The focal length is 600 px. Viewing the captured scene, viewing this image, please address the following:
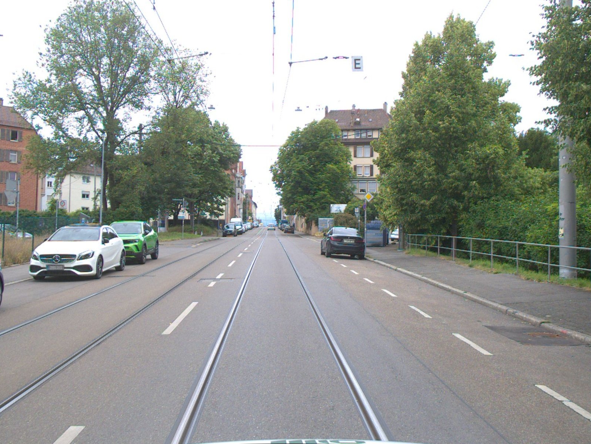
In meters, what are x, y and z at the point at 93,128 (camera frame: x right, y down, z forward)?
(-16.52, -7.22, 48.44)

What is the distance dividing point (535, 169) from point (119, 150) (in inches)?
1454

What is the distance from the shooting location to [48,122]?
176 ft

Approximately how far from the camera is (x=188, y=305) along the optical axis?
11085mm

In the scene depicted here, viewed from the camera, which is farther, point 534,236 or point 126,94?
point 126,94

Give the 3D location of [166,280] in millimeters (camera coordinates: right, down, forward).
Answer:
(-3399, 1468, 15610)

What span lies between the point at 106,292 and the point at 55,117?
39.1m

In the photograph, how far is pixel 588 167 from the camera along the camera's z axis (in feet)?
37.5

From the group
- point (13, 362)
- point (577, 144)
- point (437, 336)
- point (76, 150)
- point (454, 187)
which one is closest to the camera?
point (13, 362)

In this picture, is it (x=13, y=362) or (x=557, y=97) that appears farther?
(x=557, y=97)

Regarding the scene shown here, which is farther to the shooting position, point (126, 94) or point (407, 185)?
point (126, 94)

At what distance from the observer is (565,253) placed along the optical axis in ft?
51.6

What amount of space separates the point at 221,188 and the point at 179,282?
2452 inches

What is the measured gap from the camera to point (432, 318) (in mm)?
10288

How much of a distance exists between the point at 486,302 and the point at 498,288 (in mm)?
1710

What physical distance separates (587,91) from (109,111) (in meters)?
46.6

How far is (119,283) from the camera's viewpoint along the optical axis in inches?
580

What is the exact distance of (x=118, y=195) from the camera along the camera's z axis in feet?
162

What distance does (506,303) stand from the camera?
1212 centimetres

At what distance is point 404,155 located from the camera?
2715 centimetres

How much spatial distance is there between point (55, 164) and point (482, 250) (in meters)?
37.3

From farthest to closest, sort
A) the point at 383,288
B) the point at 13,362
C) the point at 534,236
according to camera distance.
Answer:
the point at 534,236
the point at 383,288
the point at 13,362

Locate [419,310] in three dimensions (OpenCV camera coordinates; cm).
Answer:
(232, 157, 1117)
